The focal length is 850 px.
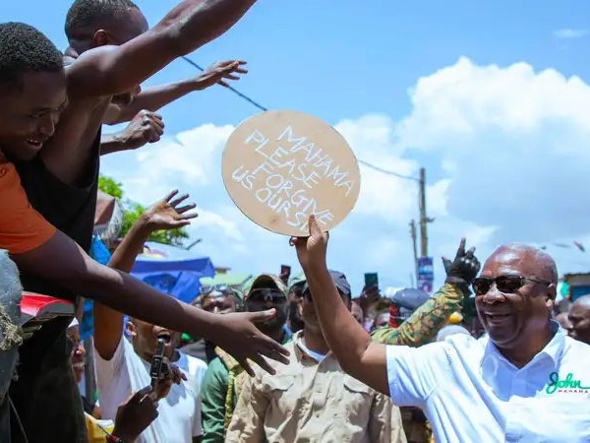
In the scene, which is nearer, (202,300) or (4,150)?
(4,150)

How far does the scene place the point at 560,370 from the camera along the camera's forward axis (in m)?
3.53

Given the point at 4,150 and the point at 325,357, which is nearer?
the point at 4,150

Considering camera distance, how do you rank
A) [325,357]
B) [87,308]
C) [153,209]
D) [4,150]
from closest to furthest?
1. [4,150]
2. [153,209]
3. [325,357]
4. [87,308]

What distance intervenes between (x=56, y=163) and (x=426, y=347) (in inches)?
75.5

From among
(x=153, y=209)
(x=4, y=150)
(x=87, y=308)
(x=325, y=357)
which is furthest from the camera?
(x=87, y=308)

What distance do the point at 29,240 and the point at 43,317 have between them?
59cm

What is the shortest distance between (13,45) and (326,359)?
3.25 m

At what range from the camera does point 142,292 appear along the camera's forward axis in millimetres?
2469

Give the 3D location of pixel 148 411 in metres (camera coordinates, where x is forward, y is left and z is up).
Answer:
(3.70, 0.64, -0.82)

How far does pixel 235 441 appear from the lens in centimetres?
496

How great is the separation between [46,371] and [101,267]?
0.47m

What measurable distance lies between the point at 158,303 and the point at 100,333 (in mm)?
1738

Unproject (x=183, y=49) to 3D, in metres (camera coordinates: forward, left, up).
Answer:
(2.40, 0.31, 0.48)

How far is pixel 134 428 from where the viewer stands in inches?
145

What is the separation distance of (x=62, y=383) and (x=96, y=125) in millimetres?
835

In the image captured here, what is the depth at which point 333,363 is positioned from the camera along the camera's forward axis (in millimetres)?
4993

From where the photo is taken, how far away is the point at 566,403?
3.42 m

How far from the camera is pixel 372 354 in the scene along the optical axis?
3735 mm

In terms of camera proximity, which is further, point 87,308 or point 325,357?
point 87,308

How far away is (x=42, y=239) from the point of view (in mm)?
2285

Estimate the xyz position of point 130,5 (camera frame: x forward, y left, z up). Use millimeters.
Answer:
(2779, 538, 705)

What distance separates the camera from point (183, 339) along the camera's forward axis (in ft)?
35.2
